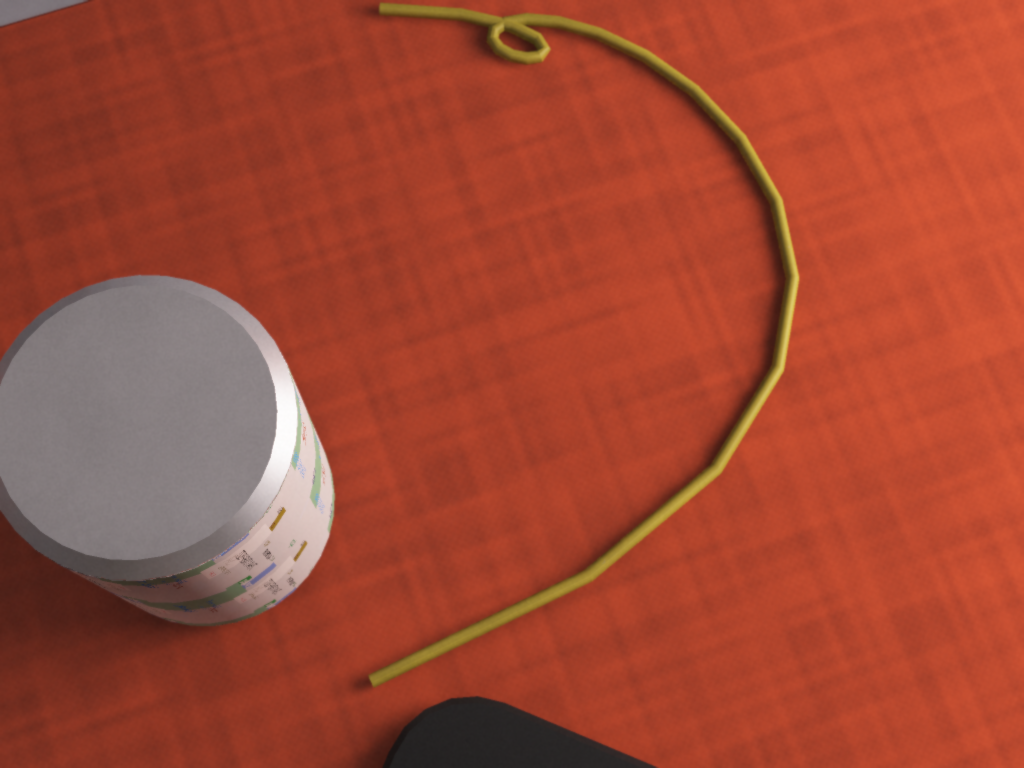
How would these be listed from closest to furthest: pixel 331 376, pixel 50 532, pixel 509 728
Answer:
pixel 50 532 → pixel 509 728 → pixel 331 376

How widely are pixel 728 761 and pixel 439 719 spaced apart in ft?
0.284

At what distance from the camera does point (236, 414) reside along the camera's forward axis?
341 mm

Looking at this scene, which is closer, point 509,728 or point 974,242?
point 509,728

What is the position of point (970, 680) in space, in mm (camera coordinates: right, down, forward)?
(138, 89, 440)

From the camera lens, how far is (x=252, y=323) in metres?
0.350

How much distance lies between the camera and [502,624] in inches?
17.20

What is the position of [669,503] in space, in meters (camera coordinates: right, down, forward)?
(0.048, 0.037, 0.447)

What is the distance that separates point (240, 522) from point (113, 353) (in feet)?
0.166

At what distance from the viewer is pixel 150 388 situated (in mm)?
342

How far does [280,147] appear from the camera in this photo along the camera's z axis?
478mm

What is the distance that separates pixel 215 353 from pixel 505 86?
18.2 centimetres

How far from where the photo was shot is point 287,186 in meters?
0.475

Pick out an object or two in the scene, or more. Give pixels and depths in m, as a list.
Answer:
- can (163, 450): 0.339 m

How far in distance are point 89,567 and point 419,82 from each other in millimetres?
219

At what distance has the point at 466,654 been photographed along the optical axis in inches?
17.21

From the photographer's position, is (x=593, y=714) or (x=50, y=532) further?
(x=593, y=714)

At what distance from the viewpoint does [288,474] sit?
1.131ft
